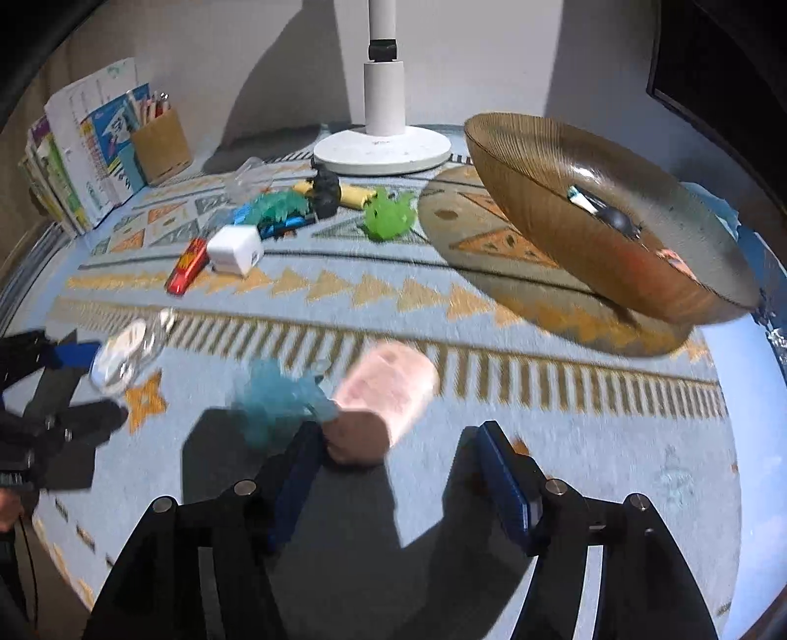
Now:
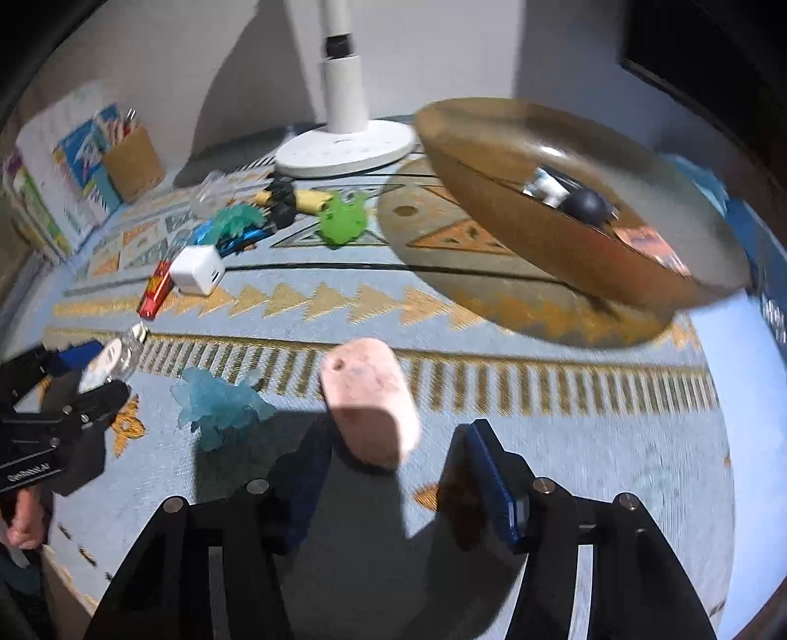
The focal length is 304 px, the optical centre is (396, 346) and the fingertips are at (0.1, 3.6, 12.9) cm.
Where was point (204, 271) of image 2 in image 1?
[244, 250]
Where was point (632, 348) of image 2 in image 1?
[653, 358]
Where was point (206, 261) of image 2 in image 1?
[247, 241]
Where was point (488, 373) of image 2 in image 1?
[530, 370]
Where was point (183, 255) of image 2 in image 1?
[222, 233]
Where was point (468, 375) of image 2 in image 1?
[512, 370]
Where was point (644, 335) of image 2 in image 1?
[663, 347]
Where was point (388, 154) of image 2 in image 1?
[426, 160]
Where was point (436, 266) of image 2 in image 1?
[477, 268]
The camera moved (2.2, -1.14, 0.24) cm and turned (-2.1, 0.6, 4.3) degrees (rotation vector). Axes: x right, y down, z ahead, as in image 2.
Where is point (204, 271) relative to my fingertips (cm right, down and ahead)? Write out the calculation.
Same point in image 1: (244, 250)
Lens distortion: too large to triangulate
Depth by eye ≈ 16.7 cm
Right of the camera ≈ -12.7 cm
Down from the camera ≈ -4.9 cm
Offset = (right, down, depth) − fingertips = (-12.7, -4.9, 16.7) − (0.1, 3.6, 12.9) = (-12.8, -8.5, 3.8) cm
Between the fingers? no
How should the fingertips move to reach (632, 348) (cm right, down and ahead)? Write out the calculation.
Same point in image 1: (653, 358)
Lens distortion: too large to triangulate
Depth by eye ≈ 14.5 cm
Right of the camera ≈ 14.5 cm
Down from the camera ≈ 0.1 cm
Offset = (right, down, depth) − fingertips = (14.5, 0.1, 14.5) − (0.1, 3.6, 12.9) = (14.4, -3.5, 1.6) cm
Between the fingers? no
